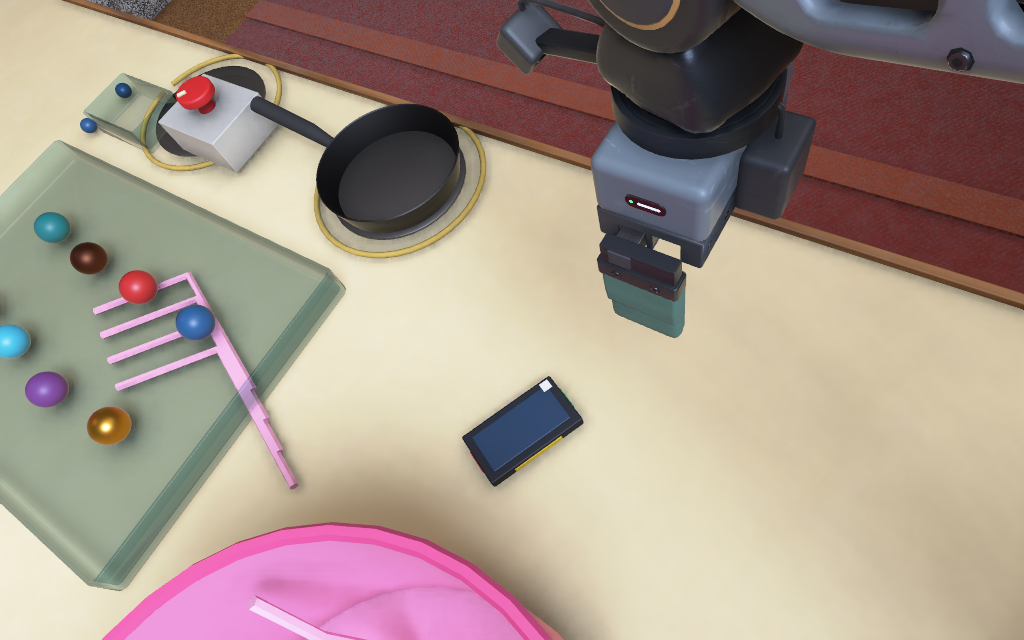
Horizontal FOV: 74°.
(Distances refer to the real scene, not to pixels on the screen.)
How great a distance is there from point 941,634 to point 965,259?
1152 millimetres

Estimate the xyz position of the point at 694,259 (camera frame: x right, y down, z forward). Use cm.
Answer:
(8.2, -2.7, 30.4)

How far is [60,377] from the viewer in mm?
820

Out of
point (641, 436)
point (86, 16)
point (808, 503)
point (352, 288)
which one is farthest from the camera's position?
point (86, 16)

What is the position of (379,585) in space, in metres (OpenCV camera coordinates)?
(-0.117, 0.234, 0.598)

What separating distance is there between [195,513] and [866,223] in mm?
1447

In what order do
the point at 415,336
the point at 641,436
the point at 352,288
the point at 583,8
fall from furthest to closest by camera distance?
the point at 583,8, the point at 352,288, the point at 415,336, the point at 641,436

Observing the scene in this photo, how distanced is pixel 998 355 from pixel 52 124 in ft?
4.452

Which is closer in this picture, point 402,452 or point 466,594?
point 466,594

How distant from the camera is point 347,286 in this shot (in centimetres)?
82.7

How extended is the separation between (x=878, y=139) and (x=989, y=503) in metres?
1.288

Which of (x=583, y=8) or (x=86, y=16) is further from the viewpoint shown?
(x=583, y=8)

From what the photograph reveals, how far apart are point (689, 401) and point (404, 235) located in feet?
1.305

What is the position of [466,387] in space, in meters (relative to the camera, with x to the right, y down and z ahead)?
(-0.049, 0.072, 0.727)

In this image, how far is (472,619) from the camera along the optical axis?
0.606 metres

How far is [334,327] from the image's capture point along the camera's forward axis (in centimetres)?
80.3

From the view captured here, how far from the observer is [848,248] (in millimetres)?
694

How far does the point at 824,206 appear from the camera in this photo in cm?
156.2

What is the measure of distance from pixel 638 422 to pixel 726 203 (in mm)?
404

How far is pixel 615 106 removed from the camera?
0.918 feet

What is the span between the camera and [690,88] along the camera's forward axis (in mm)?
235

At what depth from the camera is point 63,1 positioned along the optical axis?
130.6 cm

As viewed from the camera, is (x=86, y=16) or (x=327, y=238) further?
(x=86, y=16)
